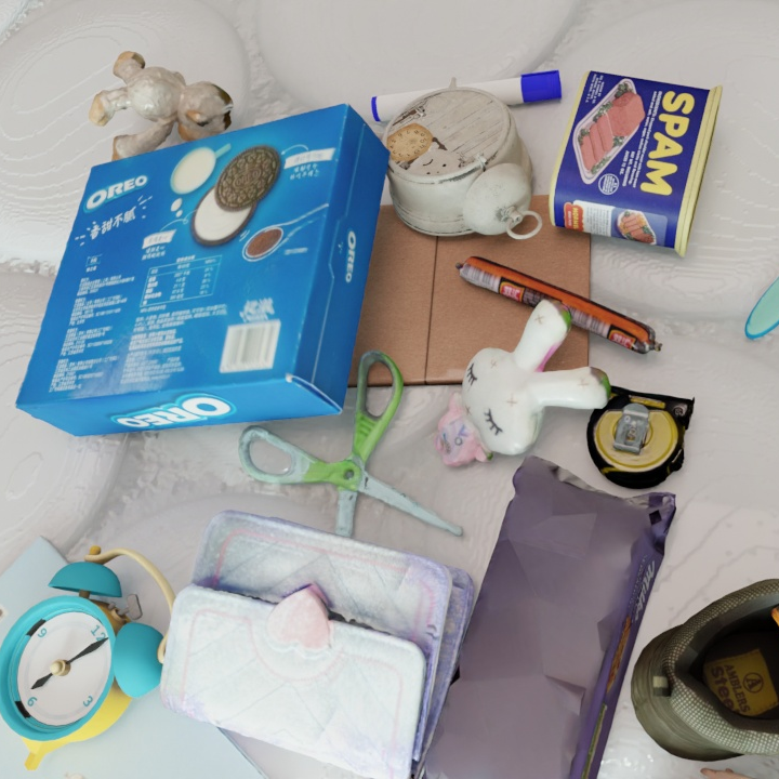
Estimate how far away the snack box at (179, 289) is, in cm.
66.1
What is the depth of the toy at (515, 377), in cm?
61.6
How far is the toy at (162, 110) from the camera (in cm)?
76.8
